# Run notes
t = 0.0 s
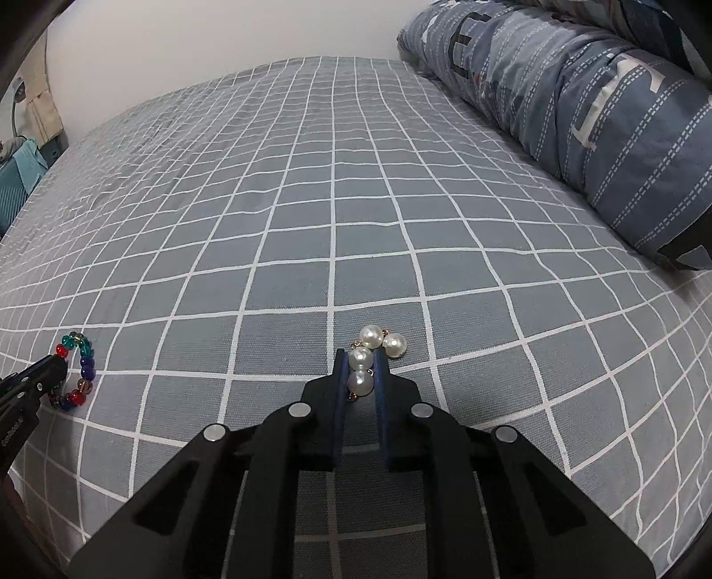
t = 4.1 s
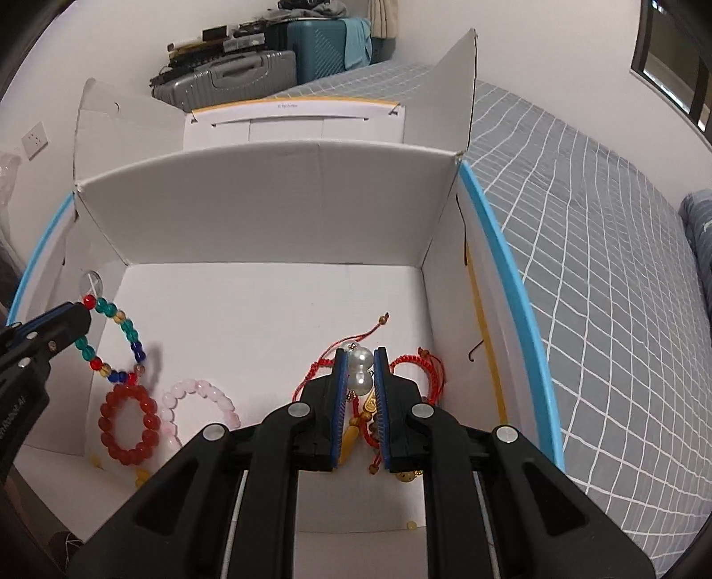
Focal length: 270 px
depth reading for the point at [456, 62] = 160 millimeters
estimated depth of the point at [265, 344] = 202 millimeters
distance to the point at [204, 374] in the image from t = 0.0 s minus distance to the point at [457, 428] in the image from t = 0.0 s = 51 millimeters
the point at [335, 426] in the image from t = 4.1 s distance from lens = 72 millimeters
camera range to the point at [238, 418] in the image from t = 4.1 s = 165 millimeters
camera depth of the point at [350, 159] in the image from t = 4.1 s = 162 millimeters
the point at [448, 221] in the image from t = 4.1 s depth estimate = 184 millimeters
